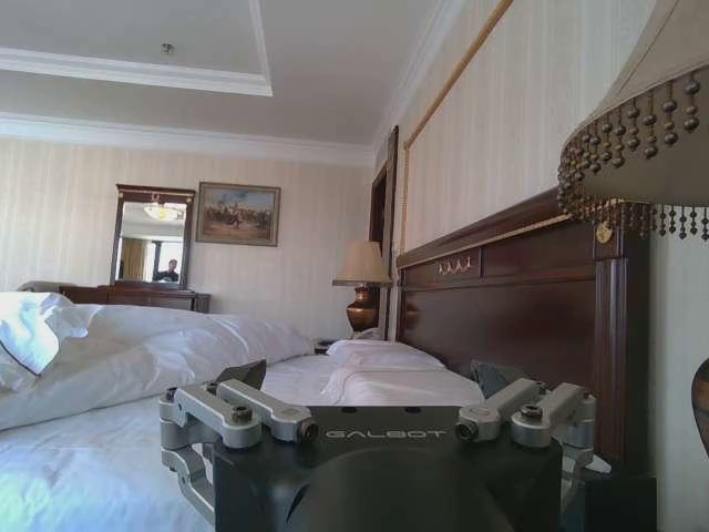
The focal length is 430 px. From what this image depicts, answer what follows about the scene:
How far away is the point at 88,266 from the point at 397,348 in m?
3.460

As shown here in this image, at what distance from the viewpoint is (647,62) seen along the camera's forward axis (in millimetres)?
295

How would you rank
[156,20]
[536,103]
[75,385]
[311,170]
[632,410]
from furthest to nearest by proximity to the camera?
[311,170] > [156,20] > [536,103] > [75,385] > [632,410]

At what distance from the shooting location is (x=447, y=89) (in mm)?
2106

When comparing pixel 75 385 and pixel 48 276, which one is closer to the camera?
pixel 75 385

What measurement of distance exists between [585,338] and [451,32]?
179.1 cm

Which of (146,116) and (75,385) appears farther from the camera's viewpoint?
(146,116)

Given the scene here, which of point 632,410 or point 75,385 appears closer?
point 632,410

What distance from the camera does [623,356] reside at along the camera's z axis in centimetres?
76.4

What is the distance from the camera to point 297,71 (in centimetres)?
305.3

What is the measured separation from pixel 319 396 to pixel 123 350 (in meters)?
0.629

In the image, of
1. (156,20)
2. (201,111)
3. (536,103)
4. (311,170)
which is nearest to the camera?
(536,103)

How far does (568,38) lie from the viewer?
110.2 centimetres

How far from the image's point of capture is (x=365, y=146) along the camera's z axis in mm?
4465

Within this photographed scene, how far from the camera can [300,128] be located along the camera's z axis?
408.6 cm

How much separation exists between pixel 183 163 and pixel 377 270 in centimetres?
247.7

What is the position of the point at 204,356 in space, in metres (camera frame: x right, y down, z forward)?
(-0.508, 0.309, 1.525)

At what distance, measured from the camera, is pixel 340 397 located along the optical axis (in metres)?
1.311

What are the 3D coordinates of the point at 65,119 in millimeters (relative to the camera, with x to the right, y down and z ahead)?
(-2709, -1437, 4119)

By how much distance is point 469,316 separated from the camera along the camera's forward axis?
1555mm

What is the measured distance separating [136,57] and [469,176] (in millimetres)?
2788

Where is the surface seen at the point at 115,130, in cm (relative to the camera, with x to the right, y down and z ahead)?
(-228.7, -136.3, 422.9)

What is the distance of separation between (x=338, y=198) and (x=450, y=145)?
2472 mm
